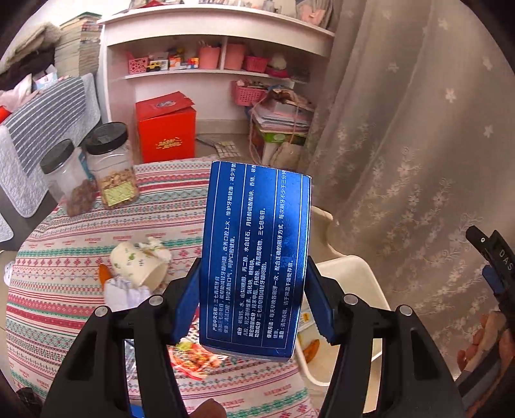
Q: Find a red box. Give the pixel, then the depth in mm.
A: x=166, y=129, 728 millimetres
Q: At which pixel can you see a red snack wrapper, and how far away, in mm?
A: x=192, y=353, 164 millimetres
